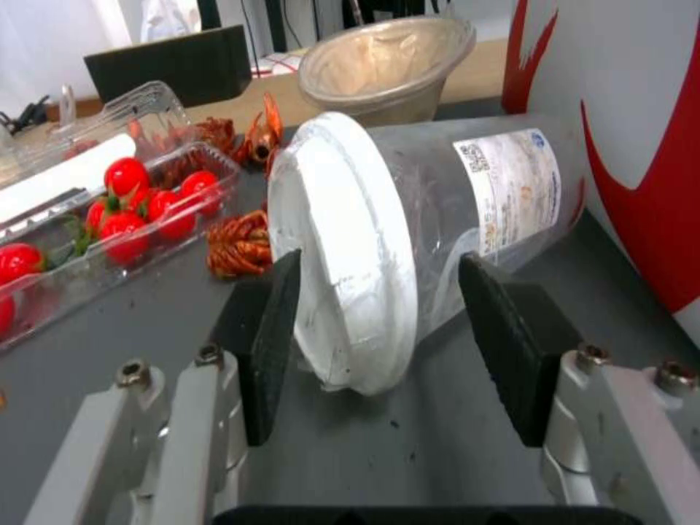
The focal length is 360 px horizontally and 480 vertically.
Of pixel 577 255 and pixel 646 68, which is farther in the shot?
pixel 577 255

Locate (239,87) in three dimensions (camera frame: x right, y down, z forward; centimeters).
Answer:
(-18.4, -22.5, 58.9)

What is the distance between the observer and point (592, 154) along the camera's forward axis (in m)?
0.20

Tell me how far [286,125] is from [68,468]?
415 millimetres

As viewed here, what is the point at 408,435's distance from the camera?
0.15 meters

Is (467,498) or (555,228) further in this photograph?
(555,228)

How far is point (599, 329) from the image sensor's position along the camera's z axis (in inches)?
6.65

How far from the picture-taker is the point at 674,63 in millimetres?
145

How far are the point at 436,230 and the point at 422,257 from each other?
0.01 metres

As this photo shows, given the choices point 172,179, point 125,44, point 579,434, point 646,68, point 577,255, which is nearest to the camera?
point 579,434

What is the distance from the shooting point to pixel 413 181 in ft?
0.43

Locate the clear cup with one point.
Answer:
[467,197]

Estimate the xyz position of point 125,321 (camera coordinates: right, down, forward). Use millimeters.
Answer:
(-146, 27, 231)

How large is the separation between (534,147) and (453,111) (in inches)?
9.30

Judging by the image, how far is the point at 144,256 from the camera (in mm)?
259

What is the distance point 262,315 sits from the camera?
0.314ft

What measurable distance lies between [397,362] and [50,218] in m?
0.31

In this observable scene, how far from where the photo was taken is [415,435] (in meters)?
0.15
